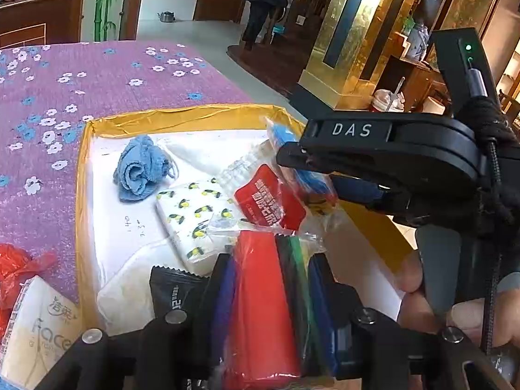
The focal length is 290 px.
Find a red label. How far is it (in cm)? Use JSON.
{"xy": [267, 202], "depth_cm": 20.8}
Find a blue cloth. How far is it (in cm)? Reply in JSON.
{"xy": [143, 166], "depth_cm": 20.5}
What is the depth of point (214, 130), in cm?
31.3
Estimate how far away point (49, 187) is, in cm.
20.8
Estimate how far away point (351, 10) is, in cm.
170.5
